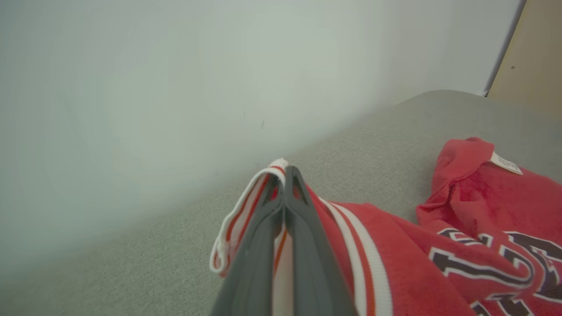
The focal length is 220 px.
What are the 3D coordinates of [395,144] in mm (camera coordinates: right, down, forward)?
(190, -41, 353)

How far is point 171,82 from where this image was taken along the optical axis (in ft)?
1.068

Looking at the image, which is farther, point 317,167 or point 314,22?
point 314,22

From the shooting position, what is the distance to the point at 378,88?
57.6 centimetres

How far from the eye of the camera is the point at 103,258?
0.709ft

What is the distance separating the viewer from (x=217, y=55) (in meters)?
0.342

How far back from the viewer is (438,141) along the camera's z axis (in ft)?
1.142

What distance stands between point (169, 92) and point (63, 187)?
0.728ft

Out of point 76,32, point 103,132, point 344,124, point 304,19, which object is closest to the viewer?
point 76,32

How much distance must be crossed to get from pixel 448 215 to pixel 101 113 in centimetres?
46.4

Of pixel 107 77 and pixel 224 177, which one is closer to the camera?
pixel 107 77

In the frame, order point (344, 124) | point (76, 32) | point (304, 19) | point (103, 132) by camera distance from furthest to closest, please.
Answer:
point (344, 124), point (304, 19), point (103, 132), point (76, 32)

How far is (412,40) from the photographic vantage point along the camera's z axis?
1.812ft

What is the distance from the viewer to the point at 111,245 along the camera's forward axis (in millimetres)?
232

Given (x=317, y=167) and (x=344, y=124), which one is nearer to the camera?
(x=317, y=167)

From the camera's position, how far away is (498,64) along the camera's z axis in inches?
34.92

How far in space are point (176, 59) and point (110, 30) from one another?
0.279ft

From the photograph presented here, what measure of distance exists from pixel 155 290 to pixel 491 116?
0.649 m

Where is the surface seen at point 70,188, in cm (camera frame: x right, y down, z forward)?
(-33.5, 3.2, 31.5)

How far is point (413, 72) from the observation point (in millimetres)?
615

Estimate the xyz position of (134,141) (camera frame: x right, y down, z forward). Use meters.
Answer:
(-0.241, -0.044, 0.335)

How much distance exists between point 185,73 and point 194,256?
276 millimetres

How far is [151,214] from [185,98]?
9.21 inches
